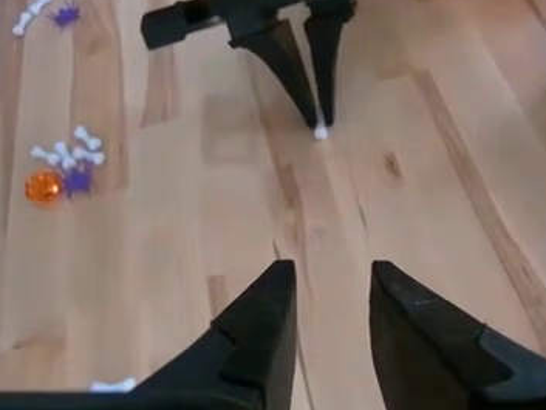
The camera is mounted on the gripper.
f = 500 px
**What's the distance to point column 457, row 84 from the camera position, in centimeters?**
About 33.5 centimeters.

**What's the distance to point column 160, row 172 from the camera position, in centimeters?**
About 34.4 centimeters.

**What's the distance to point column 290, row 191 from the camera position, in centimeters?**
About 31.9 centimeters.

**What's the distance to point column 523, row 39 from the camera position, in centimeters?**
About 34.3 centimeters.

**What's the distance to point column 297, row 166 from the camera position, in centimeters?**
About 32.6 centimeters.

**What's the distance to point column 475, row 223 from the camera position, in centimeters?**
About 28.5 centimeters.

